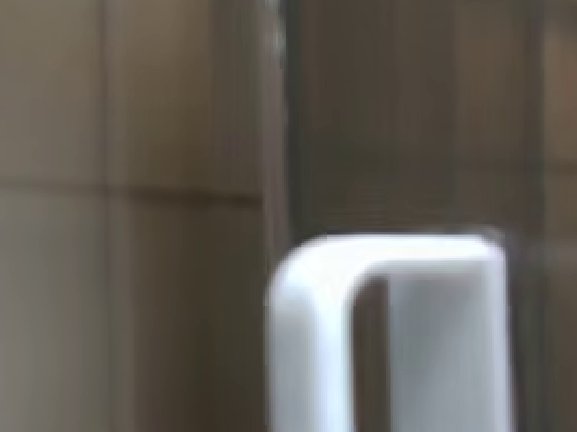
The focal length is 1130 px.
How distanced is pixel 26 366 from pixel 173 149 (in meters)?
0.072

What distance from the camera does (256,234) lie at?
325mm

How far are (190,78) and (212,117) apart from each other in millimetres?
13

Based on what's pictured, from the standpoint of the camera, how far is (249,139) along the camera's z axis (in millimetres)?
325

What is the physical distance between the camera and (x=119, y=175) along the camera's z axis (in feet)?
0.982

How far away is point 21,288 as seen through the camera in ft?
0.923

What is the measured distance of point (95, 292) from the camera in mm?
293

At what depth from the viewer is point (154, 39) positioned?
307 mm

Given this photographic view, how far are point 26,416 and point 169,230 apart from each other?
0.209 feet

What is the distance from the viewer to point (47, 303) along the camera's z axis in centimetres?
28.5

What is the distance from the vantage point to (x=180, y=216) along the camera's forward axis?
1.017 feet

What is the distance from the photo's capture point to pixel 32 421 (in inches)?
11.08

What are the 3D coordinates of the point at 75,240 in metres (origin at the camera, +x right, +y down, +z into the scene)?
(-0.055, 0.006, 0.291)

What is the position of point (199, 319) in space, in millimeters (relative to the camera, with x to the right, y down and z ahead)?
(-25, 29, 312)

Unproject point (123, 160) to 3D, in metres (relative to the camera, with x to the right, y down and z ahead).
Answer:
(-0.044, -0.015, 0.300)
